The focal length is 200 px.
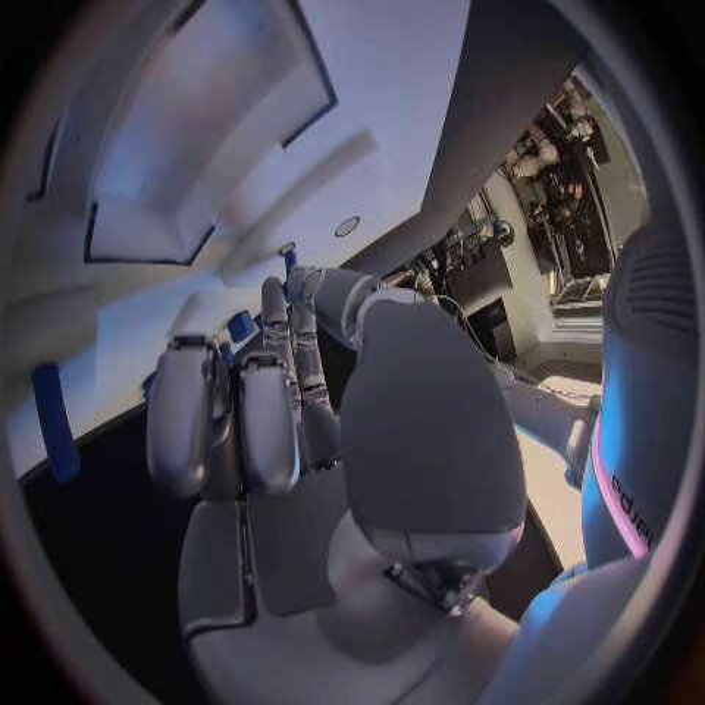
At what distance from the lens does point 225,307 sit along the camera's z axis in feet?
0.48

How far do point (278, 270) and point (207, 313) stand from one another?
2.53 inches

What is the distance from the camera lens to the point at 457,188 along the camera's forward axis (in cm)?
20.1

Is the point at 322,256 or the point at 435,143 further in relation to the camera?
the point at 322,256

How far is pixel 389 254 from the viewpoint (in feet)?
1.18

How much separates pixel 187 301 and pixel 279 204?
0.08 meters

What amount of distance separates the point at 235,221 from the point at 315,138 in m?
0.05

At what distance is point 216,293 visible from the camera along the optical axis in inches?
4.75

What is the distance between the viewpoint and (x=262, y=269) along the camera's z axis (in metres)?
0.13

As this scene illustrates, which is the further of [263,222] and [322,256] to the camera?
[322,256]

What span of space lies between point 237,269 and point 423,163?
0.491 feet

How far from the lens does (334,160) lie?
0.264 feet

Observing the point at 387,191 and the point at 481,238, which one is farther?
the point at 481,238

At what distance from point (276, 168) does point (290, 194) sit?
18mm

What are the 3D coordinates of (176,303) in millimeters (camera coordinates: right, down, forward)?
(-109, -25, 97)

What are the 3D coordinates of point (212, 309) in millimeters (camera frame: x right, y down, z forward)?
(-107, -27, 134)

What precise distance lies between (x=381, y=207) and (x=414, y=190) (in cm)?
3.9

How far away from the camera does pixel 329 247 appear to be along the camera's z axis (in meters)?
0.17

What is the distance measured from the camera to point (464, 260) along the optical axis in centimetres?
126.1

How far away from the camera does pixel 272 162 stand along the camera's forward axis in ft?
0.20

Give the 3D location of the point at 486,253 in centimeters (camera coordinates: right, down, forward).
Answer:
(102.3, -57.2, 116.1)

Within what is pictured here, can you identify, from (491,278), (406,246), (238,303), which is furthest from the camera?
(491,278)

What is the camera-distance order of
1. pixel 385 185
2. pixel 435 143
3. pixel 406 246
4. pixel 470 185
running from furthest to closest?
pixel 406 246 → pixel 470 185 → pixel 385 185 → pixel 435 143
